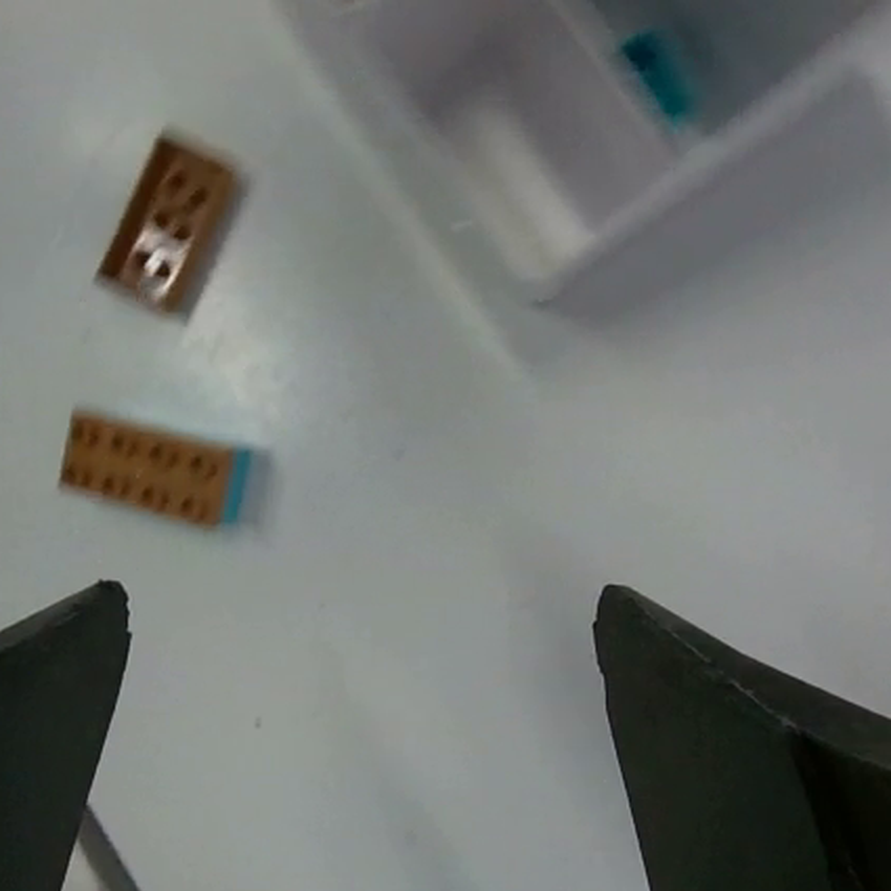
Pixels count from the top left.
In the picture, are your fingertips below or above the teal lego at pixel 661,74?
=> The fingertips appear below the teal lego at pixel 661,74 in the picture.
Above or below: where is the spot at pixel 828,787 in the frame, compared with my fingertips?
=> In the frame, the spot at pixel 828,787 is below the fingertips.
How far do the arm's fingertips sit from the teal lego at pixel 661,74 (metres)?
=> The teal lego at pixel 661,74 is 0.222 metres away.
